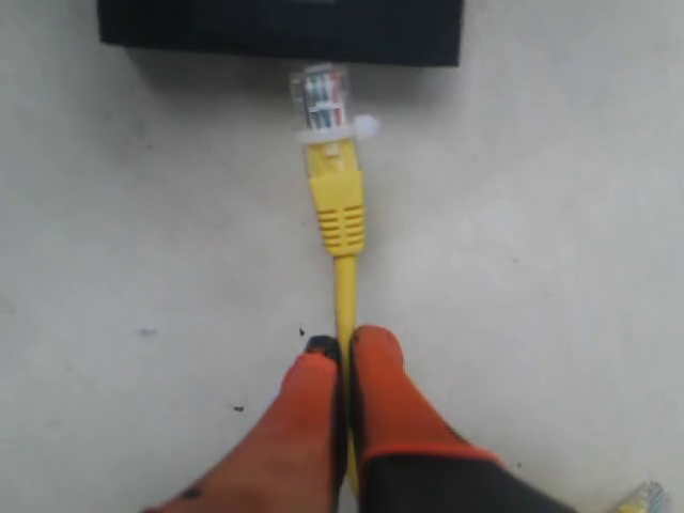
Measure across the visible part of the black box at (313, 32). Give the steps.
Physical size ≈ 8.3 cm
Edge pixels: (100, 32), (460, 32)
Size in pixels = 460 − 100 = 360 px
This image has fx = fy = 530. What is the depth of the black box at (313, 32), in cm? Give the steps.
Depth = focal length × physical size / size in pixels = 530 × 8.3 / 360 = 12.2 cm
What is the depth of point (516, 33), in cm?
15.5
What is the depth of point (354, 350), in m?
0.106
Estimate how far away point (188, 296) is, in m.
0.156
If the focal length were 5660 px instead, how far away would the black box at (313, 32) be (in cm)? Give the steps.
Depth = focal length × physical size / size in pixels = 5660 × 8.3 / 360 = 130.5 cm
